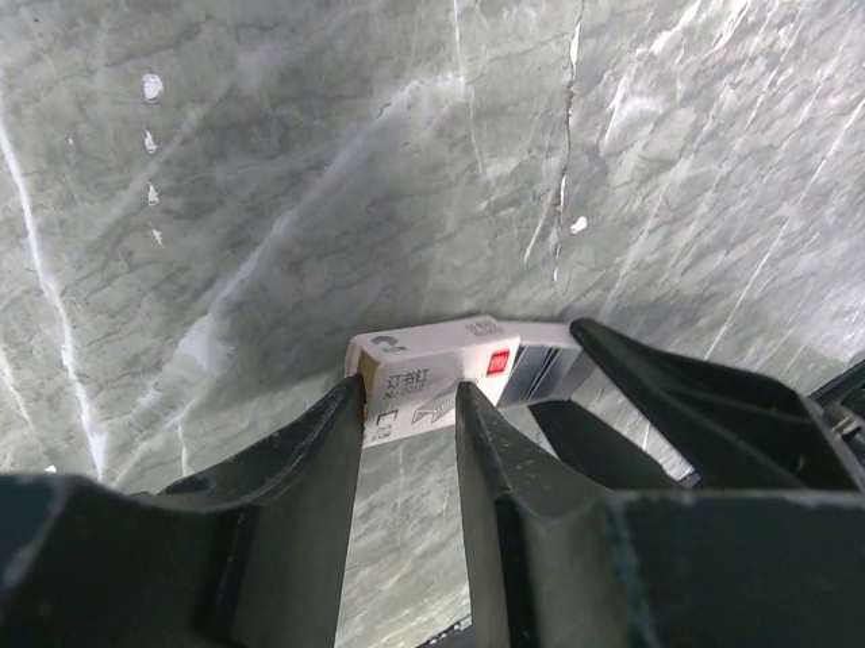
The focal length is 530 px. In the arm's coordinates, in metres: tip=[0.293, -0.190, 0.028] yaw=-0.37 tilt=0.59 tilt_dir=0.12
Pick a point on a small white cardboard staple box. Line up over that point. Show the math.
Small white cardboard staple box: pixel (412, 370)
Where the gripper would land: (408, 389)
Offset right in the picture: about 0.002 m
Offset up in the picture: about 0.006 m
Picture right, in the arm's axes = (cos(yaw), sin(yaw)) = (cos(-0.37), sin(-0.37)) = (0.932, -0.362)
Picture up, in the arm's axes = (-sin(yaw), cos(yaw)) = (0.362, 0.932)
Move = offset right * picture right + offset up * picture up = 0.002 * (0.932, -0.362) + 0.006 * (0.362, 0.932) = (0.004, 0.005) m
Target = tip + move = (0.293, -0.190) + (0.004, 0.005) = (0.297, -0.185) m
Length of the move = sqrt(0.004^2 + 0.005^2) = 0.006 m
Lined up before the move (within 0.02 m)? 0.006 < 0.02, so yes
